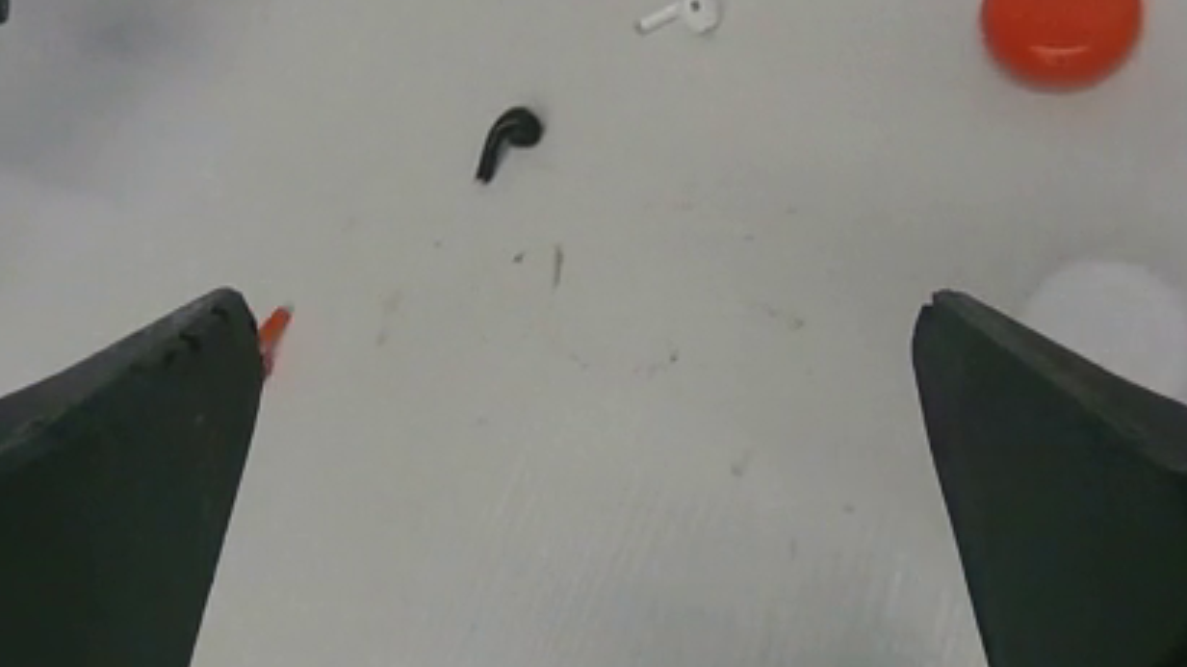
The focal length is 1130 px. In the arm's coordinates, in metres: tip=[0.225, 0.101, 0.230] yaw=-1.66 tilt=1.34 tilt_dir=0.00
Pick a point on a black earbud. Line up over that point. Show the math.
Black earbud: pixel (515, 131)
Spot straight below the gripper: (852, 532)
Error right in the picture: about -0.110 m
Error up in the picture: about 0.150 m
Picture right, in the arm's axes = (cos(yaw), sin(yaw)) = (cos(-1.66), sin(-1.66)) = (-0.089, -0.996)
Picture up, in the arm's axes = (-sin(yaw), cos(yaw)) = (0.996, -0.089)
Move = error right * picture right + error up * picture up = -0.110 * (-0.089, -0.996) + 0.150 * (0.996, -0.089) = (0.159, 0.096) m
Goal = tip + move = (0.225, 0.101) + (0.159, 0.096) = (0.384, 0.197) m
Distance to move = sqrt(0.159^2 + 0.096^2) = 0.186 m
Lined up to begin with (within 0.02 m)? 0.186 >= 0.02, so no
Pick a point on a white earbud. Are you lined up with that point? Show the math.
White earbud: pixel (694, 10)
Spot straight below the gripper: (852, 532)
Error right in the picture: about -0.040 m
Error up in the picture: about 0.191 m
Picture right, in the arm's axes = (cos(yaw), sin(yaw)) = (cos(-1.66), sin(-1.66)) = (-0.089, -0.996)
Picture up, in the arm's axes = (-sin(yaw), cos(yaw)) = (0.996, -0.089)
Move = error right * picture right + error up * picture up = -0.040 * (-0.089, -0.996) + 0.191 * (0.996, -0.089) = (0.194, 0.023) m
Goal = tip + move = (0.225, 0.101) + (0.194, 0.023) = (0.419, 0.124) m
Distance to move = sqrt(0.194^2 + 0.023^2) = 0.195 m
Lined up (within 0.02 m)? 0.195 >= 0.02, so no
